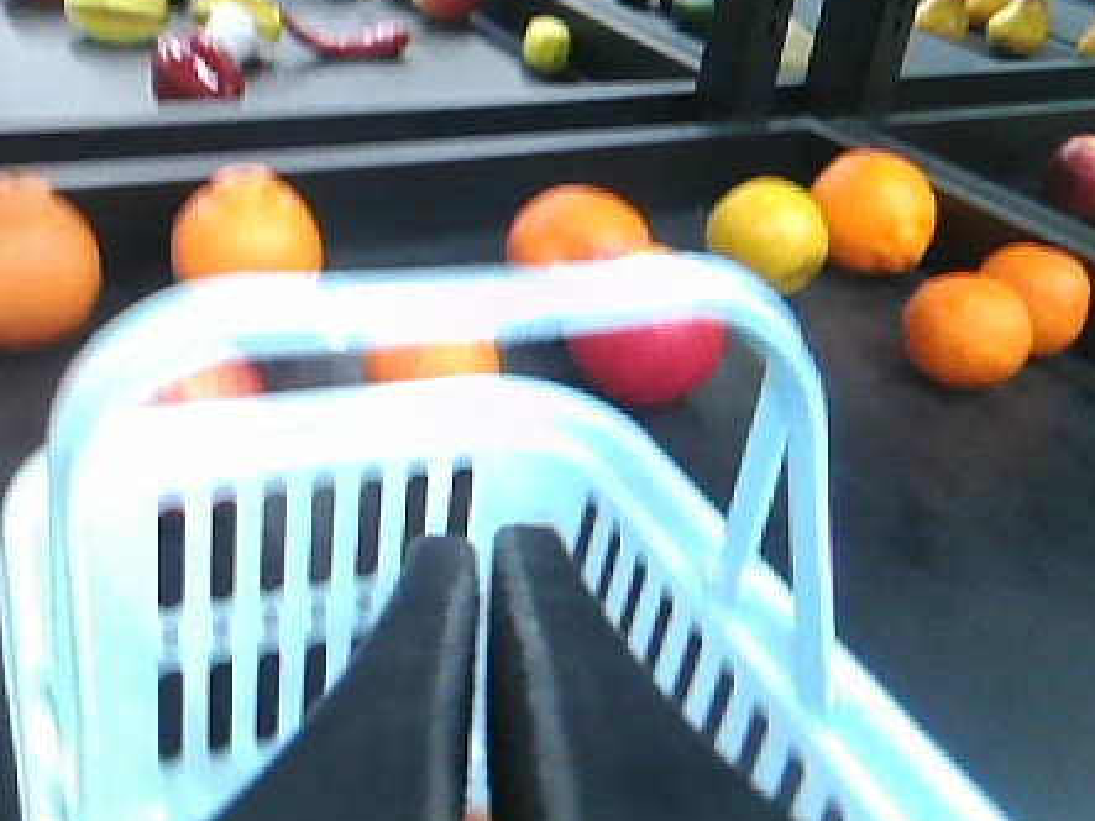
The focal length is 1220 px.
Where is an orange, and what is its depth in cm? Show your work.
Location: (873, 196)
Endpoints: (873, 149), (873, 273)
Span in the image = 273 − 149 = 124 px
Physical span ≈ 9.4 cm
Distance from the camera = focal length × physical span / span in the image = 1220 × 9.4 / 124 = 92.5 cm
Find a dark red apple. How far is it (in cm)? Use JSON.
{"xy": [1093, 171], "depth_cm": 107.1}
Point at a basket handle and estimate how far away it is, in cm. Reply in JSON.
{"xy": [270, 315], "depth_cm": 24.2}
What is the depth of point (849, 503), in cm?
65.3
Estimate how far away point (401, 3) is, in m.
1.54
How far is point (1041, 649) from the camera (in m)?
0.57
